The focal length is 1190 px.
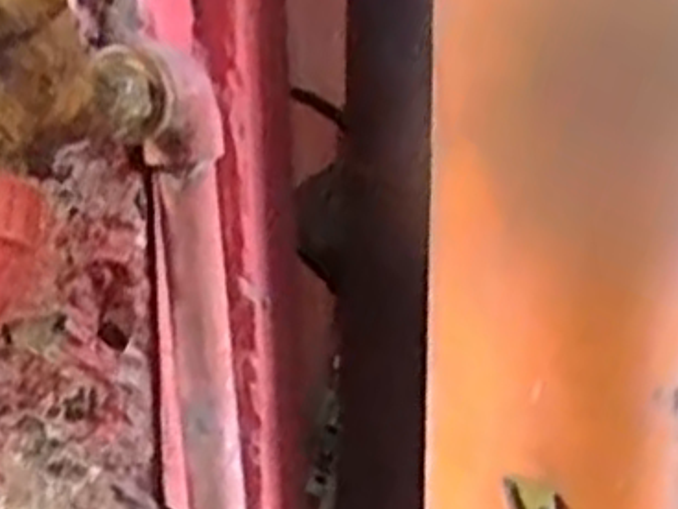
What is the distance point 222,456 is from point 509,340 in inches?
6.38

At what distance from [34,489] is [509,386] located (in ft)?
0.647

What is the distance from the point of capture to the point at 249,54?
19.54 inches

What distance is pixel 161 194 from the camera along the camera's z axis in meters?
0.409

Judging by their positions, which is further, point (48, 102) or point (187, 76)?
point (187, 76)

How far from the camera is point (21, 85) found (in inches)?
12.33

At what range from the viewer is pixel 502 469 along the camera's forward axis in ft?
1.017

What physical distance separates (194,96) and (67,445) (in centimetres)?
13.0

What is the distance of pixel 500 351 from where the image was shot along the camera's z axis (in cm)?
30.8

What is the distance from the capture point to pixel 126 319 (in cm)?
41.6

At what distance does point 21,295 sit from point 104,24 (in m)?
0.095

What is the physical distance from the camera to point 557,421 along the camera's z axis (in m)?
0.303

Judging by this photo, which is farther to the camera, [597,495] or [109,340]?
[109,340]

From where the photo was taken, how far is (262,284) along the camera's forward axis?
0.525 meters

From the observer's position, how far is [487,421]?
0.313 metres

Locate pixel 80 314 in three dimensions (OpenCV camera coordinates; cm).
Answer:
(-8.8, 2.0, 41.2)

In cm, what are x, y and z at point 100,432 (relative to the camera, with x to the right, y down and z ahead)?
(-8.3, 6.2, 42.1)

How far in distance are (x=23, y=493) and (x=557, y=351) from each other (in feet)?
0.702

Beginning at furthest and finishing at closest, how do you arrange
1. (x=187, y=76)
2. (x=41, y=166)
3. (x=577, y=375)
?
(x=187, y=76)
(x=41, y=166)
(x=577, y=375)

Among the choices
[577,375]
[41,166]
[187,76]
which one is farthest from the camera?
[187,76]

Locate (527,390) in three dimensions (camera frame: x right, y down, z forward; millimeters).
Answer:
(48, 34, 302)

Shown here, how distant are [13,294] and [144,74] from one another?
9.1 centimetres

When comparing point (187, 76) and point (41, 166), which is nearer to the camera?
point (41, 166)
